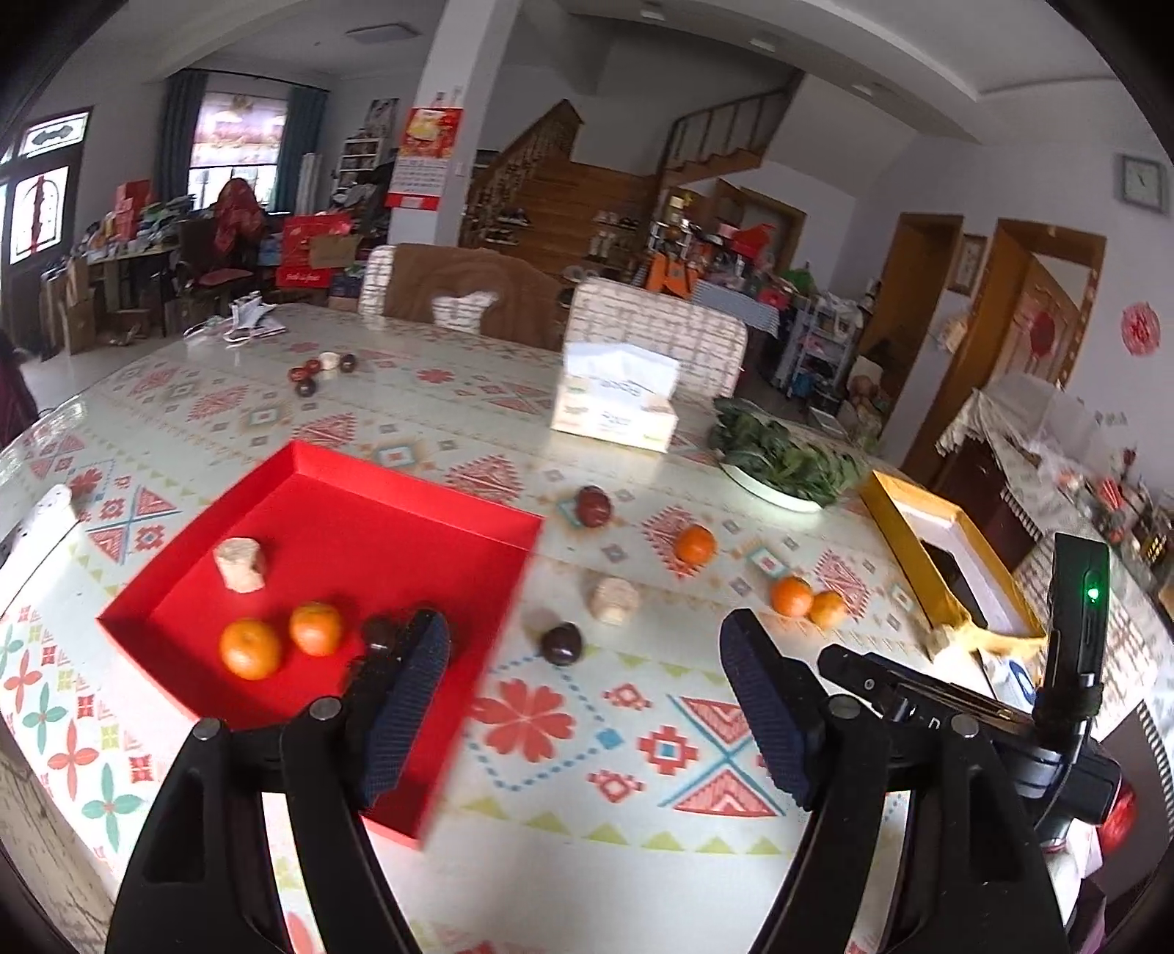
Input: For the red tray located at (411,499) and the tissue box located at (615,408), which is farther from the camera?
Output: The tissue box
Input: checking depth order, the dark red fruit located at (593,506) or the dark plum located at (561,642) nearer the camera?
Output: The dark plum
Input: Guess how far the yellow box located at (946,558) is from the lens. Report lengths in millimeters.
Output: 482 mm
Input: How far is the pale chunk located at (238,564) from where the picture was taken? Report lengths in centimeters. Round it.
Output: 23 cm
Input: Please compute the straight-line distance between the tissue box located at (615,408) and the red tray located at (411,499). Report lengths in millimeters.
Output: 257 mm
